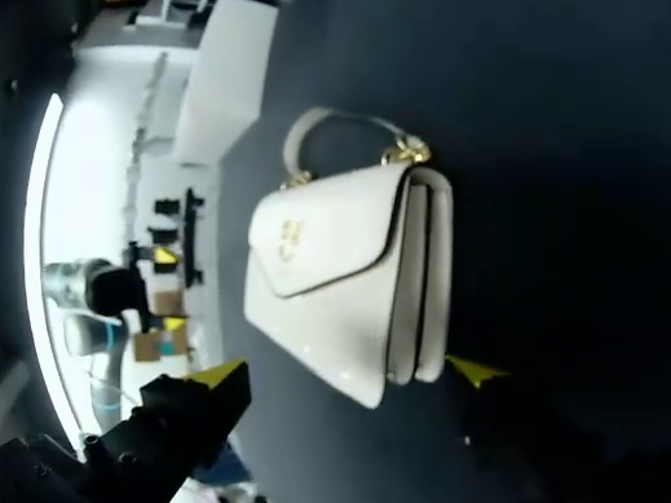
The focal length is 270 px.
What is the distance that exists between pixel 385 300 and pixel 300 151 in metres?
0.239

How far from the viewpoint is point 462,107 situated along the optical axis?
0.466 feet

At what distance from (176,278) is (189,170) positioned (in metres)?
1.104

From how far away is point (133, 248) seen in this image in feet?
1.089

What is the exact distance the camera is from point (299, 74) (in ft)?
1.059

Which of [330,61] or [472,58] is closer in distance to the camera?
[472,58]

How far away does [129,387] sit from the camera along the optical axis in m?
1.975

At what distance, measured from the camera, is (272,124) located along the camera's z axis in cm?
38.5

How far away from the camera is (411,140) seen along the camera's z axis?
0.528 ft

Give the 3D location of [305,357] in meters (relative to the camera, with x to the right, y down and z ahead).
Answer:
(-0.021, 0.072, 0.177)

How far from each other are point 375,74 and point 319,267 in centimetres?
17.6

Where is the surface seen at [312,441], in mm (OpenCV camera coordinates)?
(-32, 242, 289)

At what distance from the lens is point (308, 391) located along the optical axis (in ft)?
0.957

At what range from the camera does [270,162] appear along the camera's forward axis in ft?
1.244

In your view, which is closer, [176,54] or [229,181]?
[229,181]

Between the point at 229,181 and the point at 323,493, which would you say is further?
the point at 229,181

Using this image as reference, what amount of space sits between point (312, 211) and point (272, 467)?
1.810ft

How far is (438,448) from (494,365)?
82 mm

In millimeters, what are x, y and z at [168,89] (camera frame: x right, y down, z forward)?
(-1835, -1777, 2212)

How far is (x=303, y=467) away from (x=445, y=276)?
370 millimetres

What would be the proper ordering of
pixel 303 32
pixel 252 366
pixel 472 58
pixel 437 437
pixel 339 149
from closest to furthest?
pixel 472 58
pixel 437 437
pixel 339 149
pixel 303 32
pixel 252 366

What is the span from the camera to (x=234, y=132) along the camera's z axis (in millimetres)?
511

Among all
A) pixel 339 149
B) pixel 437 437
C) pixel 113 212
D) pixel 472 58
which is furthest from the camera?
pixel 113 212
